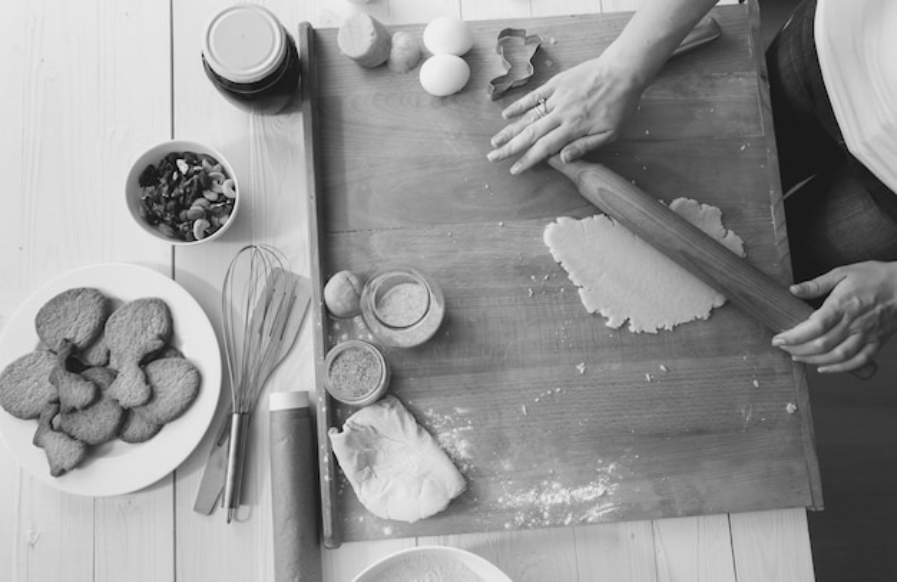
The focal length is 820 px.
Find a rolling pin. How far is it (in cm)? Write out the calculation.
Position in the image: (689, 248)
Edge pixels: (555, 156), (873, 374)
Size in the image = √((873 - 555)² + (374 - 156)²) = 386 px
Actual size ≈ 39.1 cm
Depth = focal length · actual size / size in the image = 820 · 39.1 / 386 = 83.1 cm
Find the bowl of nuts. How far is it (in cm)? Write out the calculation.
Position in the image: (182, 192)
Edge pixels: (128, 178), (237, 207)
Size in the image = √((237 - 128)² + (207 - 178)²) = 113 px
Actual size ≈ 11.7 cm
Depth = focal length · actual size / size in the image = 820 · 11.7 / 113 = 84.9 cm
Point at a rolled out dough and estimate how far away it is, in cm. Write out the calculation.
Position in the image: (636, 270)
Edge pixels: (552, 255), (724, 297)
Size in the image = √((724 - 552)² + (297 - 255)²) = 177 px
Actual size ≈ 18.8 cm
Depth = focal length · actual size / size in the image = 820 · 18.8 / 177 = 87.1 cm
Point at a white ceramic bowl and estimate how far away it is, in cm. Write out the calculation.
Position in the image: (156, 159)
Edge pixels: (125, 187), (238, 188)
Size in the image = √((238 - 125)² + (188 - 187)²) = 113 px
Actual size ≈ 11.7 cm
Depth = focal length · actual size / size in the image = 820 · 11.7 / 113 = 84.9 cm
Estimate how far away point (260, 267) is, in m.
0.902
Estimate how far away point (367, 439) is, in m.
0.844
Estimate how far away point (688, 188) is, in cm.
89.9
